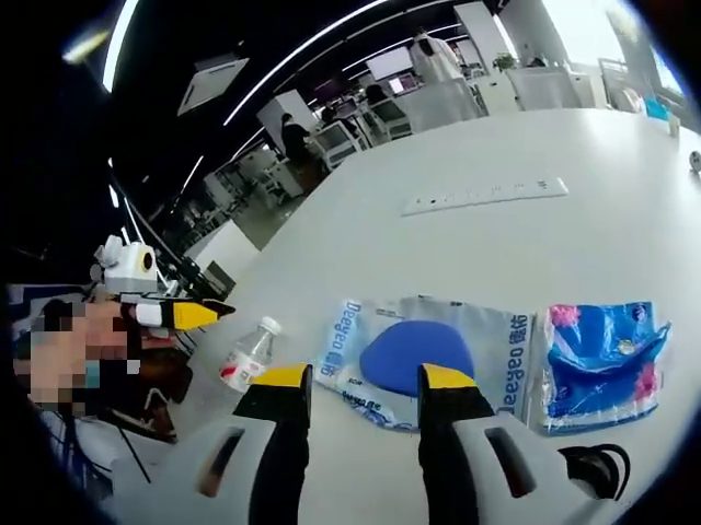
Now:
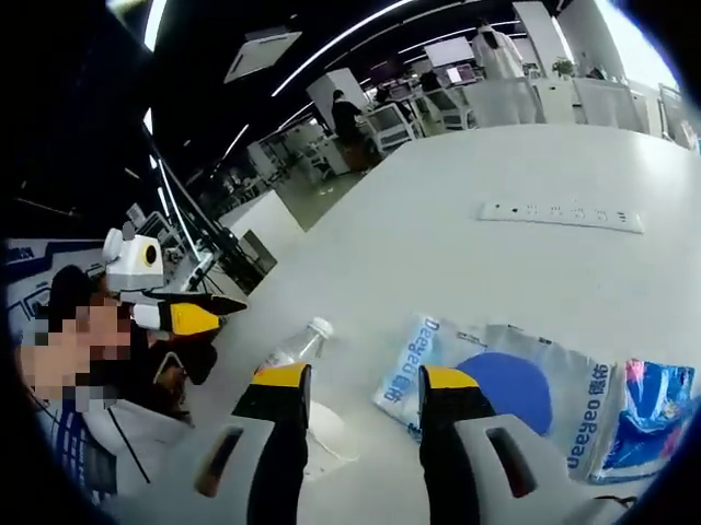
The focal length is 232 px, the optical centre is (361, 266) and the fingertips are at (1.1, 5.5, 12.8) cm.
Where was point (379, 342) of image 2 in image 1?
[316, 330]
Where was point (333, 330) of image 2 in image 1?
[280, 327]
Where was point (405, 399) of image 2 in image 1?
[339, 372]
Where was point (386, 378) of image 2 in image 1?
[320, 356]
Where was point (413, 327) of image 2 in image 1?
[339, 311]
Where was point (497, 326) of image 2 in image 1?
[410, 298]
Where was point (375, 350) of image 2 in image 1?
[314, 337]
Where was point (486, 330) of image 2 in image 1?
[401, 303]
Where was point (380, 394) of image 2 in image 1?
[317, 371]
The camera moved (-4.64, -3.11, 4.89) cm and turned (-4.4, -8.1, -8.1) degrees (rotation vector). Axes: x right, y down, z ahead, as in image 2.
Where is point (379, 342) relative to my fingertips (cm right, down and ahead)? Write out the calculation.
Match in image 1: (316, 330)
Lens distortion: too large to triangulate
Estimated depth ≈ 26.2 cm
Right of the camera ≈ 2.1 cm
Down from the camera ≈ 9.1 cm
From the fingertips = (right, down, depth) - fingertips = (2.1, 9.1, 26.2) - (1.1, 5.5, 12.8) = (1.0, 3.6, 13.4) cm
Would closing now pinch that exact spot? no
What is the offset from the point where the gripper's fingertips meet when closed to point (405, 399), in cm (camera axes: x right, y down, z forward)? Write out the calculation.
Match in image 1: (339, 372)
Lens distortion: too large to triangulate
Estimated depth ≈ 18.4 cm
Right of the camera ≈ 4.0 cm
Down from the camera ≈ 12.3 cm
From the fingertips = (right, down, depth) - fingertips = (4.0, 12.3, 18.4) - (1.1, 5.5, 12.8) = (2.9, 6.8, 5.6) cm
Would closing now pinch that exact spot? no
